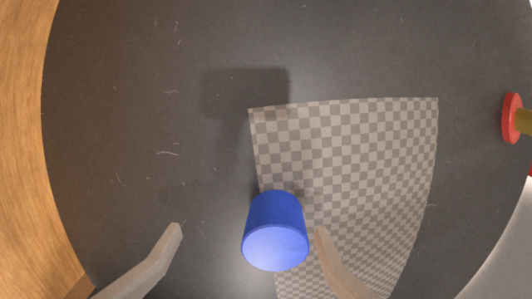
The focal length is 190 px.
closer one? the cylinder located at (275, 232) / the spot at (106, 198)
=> The cylinder located at (275, 232).
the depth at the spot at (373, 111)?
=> About 155 mm.
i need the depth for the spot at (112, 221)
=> About 210 mm.
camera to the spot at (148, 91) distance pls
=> About 160 mm.
